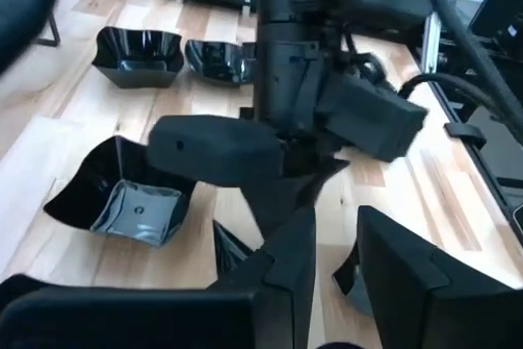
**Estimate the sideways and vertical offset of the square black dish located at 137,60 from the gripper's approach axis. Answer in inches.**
Left by 8.6 in, up by 1.4 in.

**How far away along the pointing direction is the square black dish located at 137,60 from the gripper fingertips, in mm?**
328 mm.

